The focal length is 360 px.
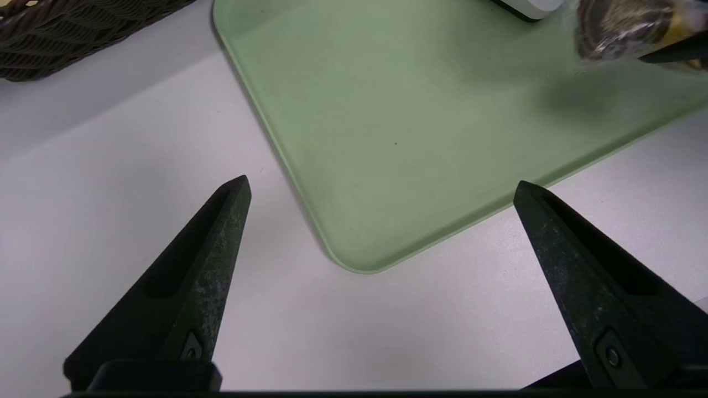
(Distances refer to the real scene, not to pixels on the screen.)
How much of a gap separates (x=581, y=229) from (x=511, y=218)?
8.25 inches

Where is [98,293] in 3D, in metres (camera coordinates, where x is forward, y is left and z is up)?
(0.300, 0.217, -0.078)

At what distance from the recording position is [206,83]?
30.0 cm

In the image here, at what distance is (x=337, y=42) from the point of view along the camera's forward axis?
11.63 inches

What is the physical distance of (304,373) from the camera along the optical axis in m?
0.295

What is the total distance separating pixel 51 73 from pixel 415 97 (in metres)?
0.308

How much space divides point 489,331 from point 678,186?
0.196m

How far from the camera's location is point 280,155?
293 millimetres

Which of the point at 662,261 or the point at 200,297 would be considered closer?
the point at 200,297

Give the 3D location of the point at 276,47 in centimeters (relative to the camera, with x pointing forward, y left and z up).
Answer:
(29.6, 6.4, 12.8)

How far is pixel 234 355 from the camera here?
0.972 ft

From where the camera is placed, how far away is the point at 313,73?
295 mm

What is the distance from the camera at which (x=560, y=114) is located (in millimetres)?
291

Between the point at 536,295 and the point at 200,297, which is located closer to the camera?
the point at 200,297

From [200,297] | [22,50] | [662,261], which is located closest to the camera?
[200,297]

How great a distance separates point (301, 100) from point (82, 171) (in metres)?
0.197

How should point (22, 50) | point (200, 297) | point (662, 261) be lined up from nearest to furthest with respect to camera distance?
point (200, 297), point (22, 50), point (662, 261)

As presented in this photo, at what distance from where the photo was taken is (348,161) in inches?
11.58

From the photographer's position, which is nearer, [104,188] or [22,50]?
[22,50]

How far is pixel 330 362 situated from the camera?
29.4cm

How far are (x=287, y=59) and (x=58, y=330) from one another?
301 mm

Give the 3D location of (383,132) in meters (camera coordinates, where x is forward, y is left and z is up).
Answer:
(0.294, -0.025, 0.057)

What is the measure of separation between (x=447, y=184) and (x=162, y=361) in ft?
0.853
